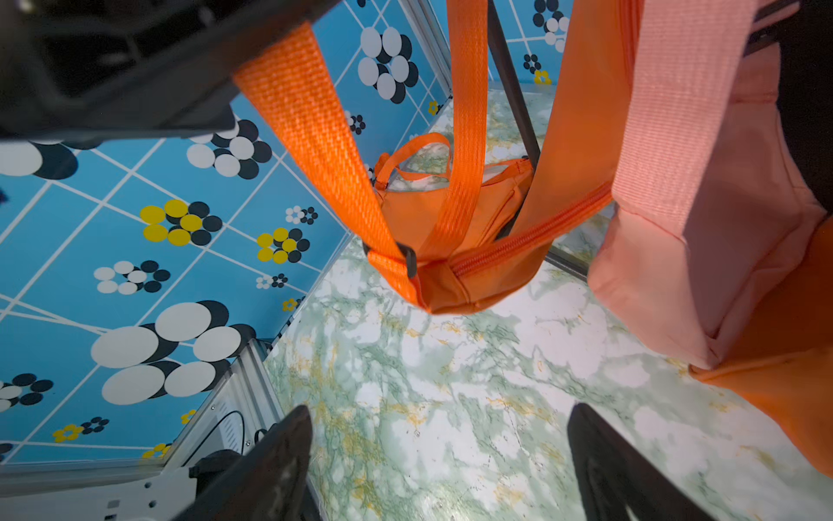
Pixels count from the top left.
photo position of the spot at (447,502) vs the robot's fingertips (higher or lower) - Lower.
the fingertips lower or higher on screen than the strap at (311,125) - Lower.
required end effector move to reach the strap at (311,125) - Left by 3.7 cm, up by 8.1 cm, forward by 3.0 cm.
